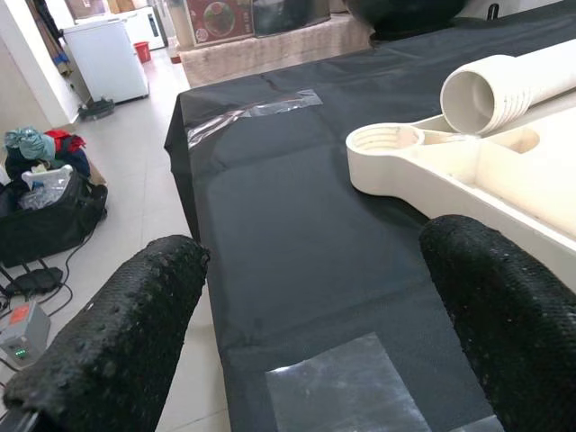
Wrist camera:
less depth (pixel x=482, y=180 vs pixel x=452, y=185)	pixel x=452, y=185
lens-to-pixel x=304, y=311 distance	21.0 cm
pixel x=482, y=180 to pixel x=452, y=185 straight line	6.7 cm
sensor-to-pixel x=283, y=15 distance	109.9 cm
